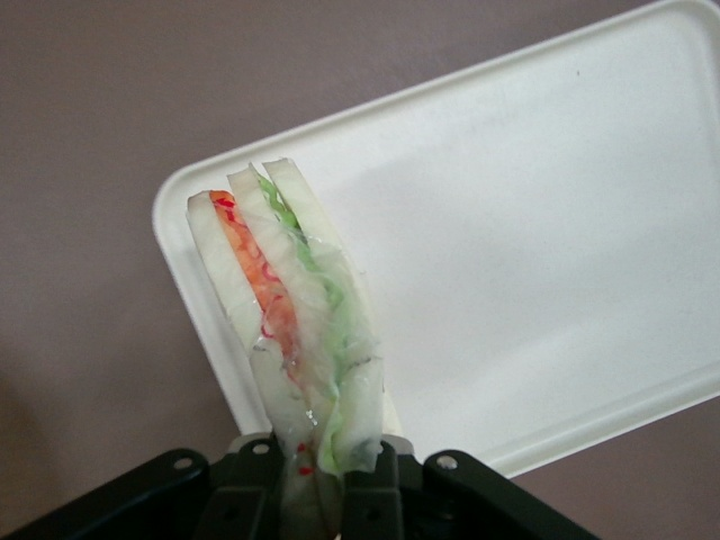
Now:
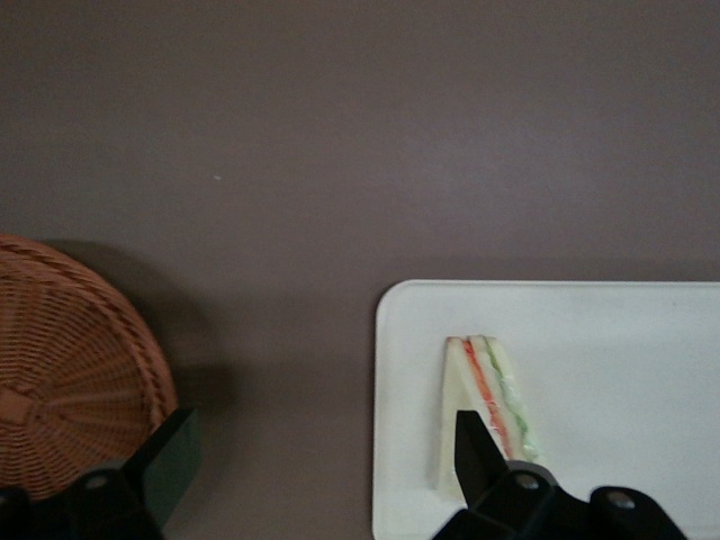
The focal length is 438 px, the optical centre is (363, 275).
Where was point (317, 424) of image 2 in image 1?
[155, 416]
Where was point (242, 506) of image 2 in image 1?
out of view
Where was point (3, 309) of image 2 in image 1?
out of view
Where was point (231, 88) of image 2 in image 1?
out of view
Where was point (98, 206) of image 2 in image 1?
out of view
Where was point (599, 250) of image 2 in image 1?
[439, 39]
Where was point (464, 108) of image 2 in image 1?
out of view
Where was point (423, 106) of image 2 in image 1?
out of view
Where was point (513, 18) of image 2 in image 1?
out of view
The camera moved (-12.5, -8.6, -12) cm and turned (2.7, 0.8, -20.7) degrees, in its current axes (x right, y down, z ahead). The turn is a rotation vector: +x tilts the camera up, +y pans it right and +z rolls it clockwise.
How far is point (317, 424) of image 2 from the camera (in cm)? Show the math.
Same point in image 1: (155, 416)
Lens distortion: small
Without the rotation = (155, 416) rotated by (-2.7, -0.8, 20.7) degrees = (104, 354)
Parallax in x = 104 - 317 = -213 px
Pixels from centre = 104 - 363 = -259 px
Depth = (focal length * move right - pixels from centre * move ahead) / parallax = (438 * (-12.5) - (-259) * (-12)) / (-213) = (-5475 - 3108) / (-213) = -8583 / (-213) = 40.3 cm
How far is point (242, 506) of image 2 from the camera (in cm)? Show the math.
Same point in image 1: out of view, so can't triangulate
Depth by eye: about 40.3 cm
